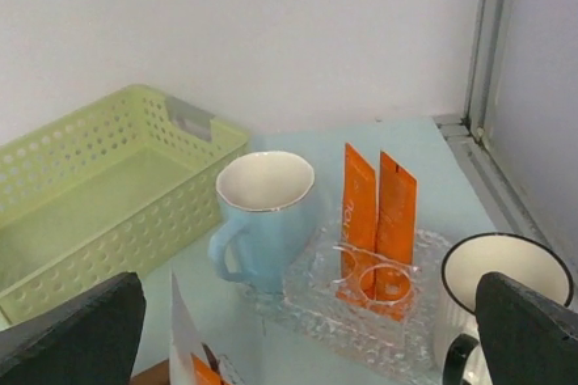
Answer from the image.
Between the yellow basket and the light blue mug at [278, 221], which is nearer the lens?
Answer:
the light blue mug
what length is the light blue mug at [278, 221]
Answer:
approximately 12.2 cm
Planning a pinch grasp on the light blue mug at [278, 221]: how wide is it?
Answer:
approximately 7.7 cm
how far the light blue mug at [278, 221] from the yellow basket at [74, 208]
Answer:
approximately 30.4 cm
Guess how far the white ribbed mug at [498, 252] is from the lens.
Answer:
approximately 41.8 cm
